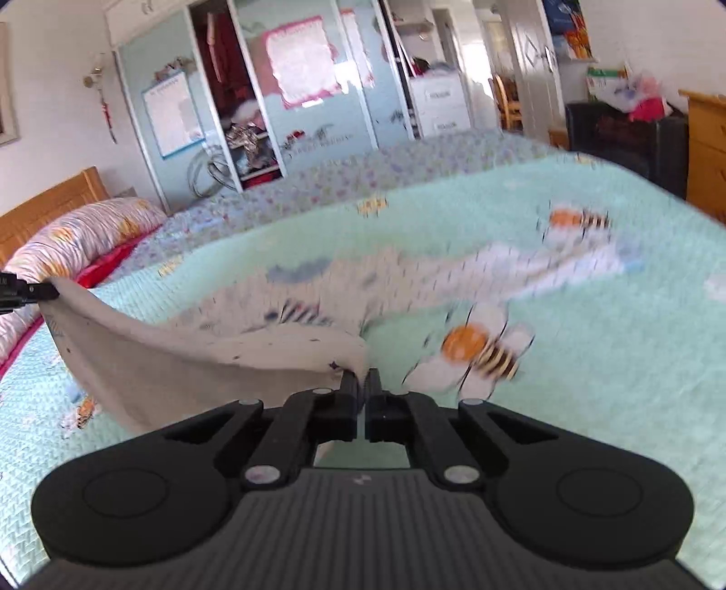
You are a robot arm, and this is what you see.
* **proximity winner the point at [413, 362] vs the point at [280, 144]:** The point at [413, 362]
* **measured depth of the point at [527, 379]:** 27cm
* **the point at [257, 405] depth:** 9cm
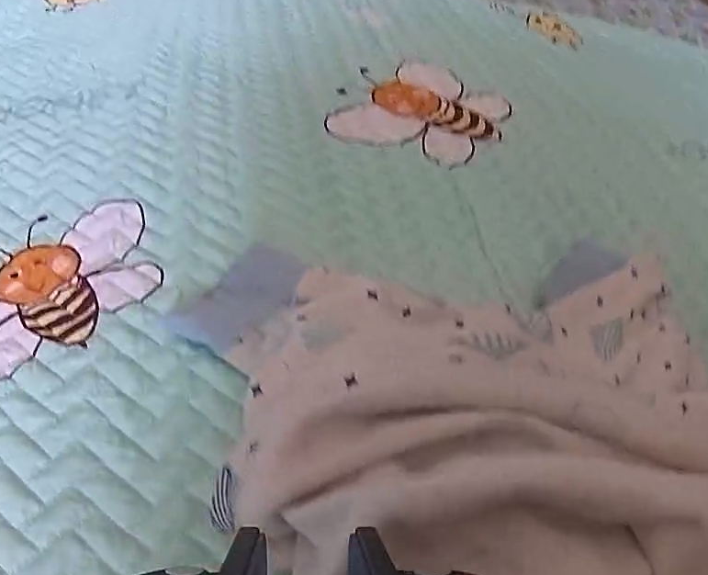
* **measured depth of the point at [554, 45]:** 75cm
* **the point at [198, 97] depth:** 50cm
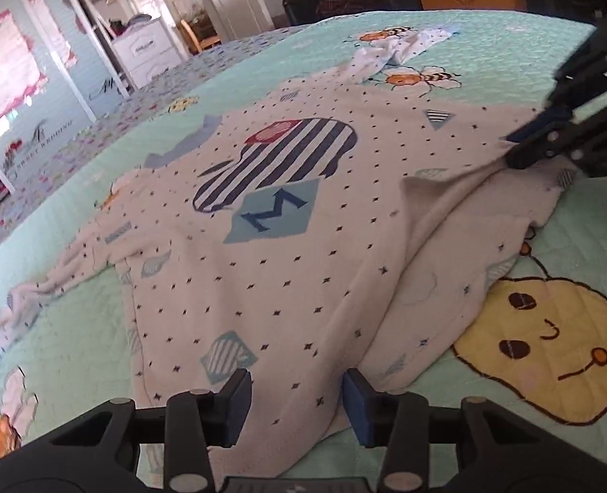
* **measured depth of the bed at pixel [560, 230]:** 17cm
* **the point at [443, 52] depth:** 47cm
